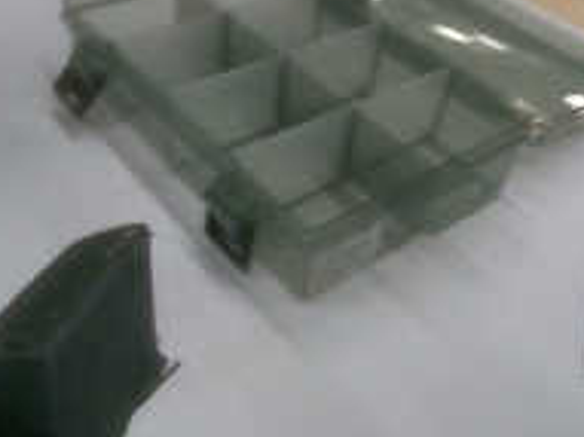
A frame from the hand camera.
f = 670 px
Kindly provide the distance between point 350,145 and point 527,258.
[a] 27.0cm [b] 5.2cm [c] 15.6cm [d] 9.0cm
d

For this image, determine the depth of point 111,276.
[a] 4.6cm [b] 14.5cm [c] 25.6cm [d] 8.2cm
d

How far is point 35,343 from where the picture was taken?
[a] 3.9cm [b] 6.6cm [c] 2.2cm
b

